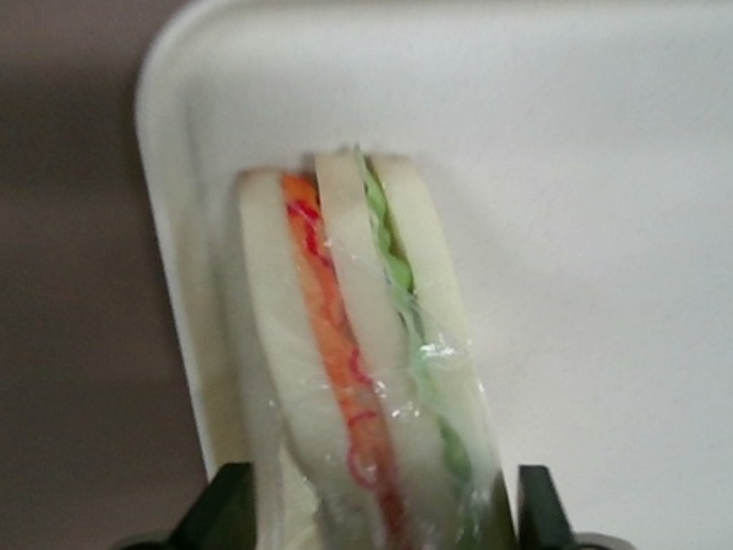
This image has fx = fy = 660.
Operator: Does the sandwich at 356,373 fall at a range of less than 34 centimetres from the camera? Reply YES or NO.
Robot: YES.
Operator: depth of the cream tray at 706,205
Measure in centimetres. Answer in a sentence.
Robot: Seen from the camera, the cream tray at 706,205 lies at a depth of 20.4 centimetres.
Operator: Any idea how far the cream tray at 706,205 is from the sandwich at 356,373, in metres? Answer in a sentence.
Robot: The straight-line distance between the cream tray at 706,205 and the sandwich at 356,373 is 0.139 metres.
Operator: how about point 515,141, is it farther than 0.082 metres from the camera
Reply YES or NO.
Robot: YES.
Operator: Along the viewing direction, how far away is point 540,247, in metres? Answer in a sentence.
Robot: The distance between the lens and point 540,247 is 0.201 metres.
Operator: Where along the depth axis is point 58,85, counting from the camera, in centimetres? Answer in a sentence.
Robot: Measured from the camera, point 58,85 is 17.1 centimetres away.
